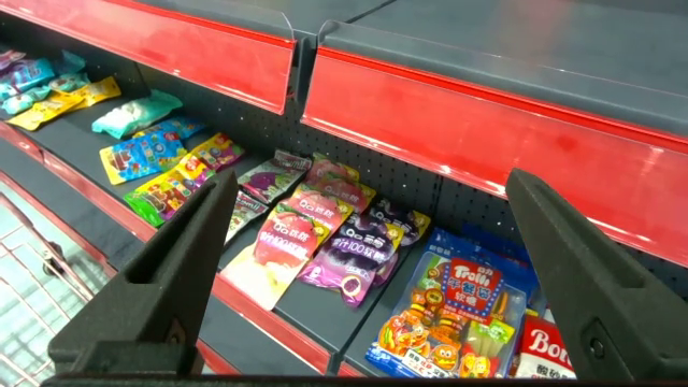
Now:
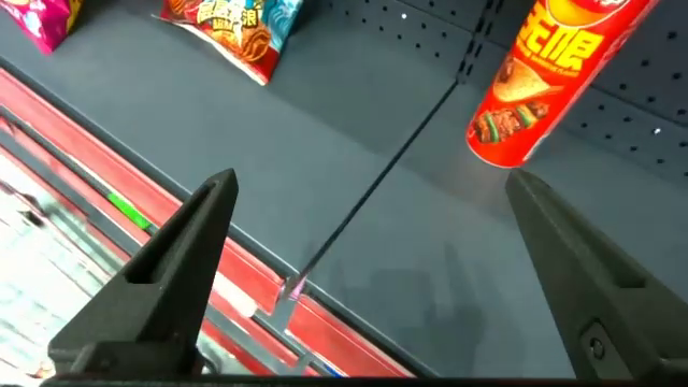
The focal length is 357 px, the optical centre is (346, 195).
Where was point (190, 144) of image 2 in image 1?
out of view
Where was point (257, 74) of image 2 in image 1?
out of view
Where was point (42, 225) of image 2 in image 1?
[62, 272]
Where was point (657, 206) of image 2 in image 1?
out of view
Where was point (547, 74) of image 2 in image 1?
out of view
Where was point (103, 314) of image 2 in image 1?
on the gripper
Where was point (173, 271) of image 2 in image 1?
on the gripper
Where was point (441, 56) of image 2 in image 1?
out of view
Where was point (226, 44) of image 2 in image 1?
out of view
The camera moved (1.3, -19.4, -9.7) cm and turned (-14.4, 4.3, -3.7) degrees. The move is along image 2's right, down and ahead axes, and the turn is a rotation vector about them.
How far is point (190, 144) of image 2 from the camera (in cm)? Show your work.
Same point in image 1: out of view, so can't triangulate
Depth by eye: about 31.7 cm
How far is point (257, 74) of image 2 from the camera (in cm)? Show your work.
Same point in image 1: out of view, so can't triangulate
Depth by eye: about 36.6 cm
